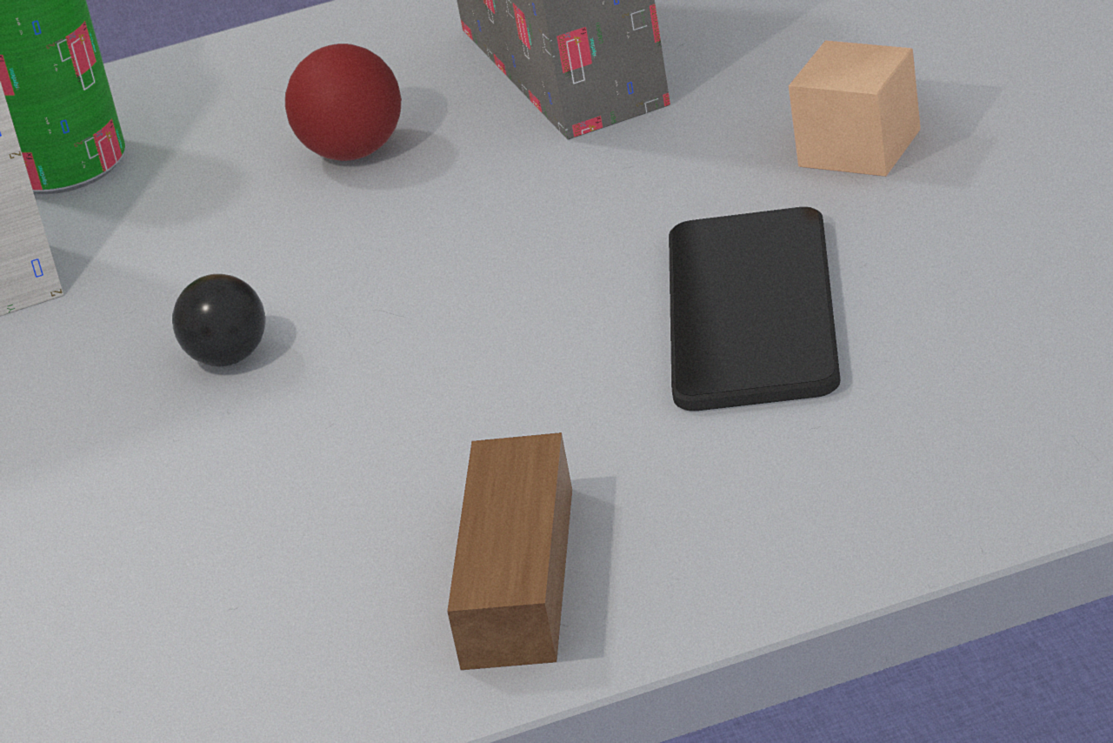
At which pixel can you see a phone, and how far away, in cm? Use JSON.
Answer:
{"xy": [751, 310], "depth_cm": 126.4}

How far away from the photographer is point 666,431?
1211 millimetres

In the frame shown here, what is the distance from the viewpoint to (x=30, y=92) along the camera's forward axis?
1439mm

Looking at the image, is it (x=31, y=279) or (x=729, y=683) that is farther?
(x=31, y=279)

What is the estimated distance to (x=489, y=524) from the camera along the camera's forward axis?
1.125 metres

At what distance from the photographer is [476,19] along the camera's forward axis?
1.524 m

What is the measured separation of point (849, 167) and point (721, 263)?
4.08 inches

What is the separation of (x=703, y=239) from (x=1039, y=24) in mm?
258

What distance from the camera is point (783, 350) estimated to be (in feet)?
4.047

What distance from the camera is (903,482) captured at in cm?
115.4

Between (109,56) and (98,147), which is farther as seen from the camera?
(109,56)

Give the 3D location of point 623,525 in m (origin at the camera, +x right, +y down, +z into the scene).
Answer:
(0.027, 0.063, 1.160)

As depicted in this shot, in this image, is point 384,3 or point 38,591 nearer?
point 38,591

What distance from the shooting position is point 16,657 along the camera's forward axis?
114.9 cm

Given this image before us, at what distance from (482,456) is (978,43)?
1.420 feet

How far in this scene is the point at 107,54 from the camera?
3.474 metres

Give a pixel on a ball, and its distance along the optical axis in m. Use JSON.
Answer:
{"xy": [218, 319], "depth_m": 1.282}

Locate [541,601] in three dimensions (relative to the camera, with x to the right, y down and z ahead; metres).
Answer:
(-0.006, 0.088, 1.078)

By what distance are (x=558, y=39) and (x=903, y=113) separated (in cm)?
17.6
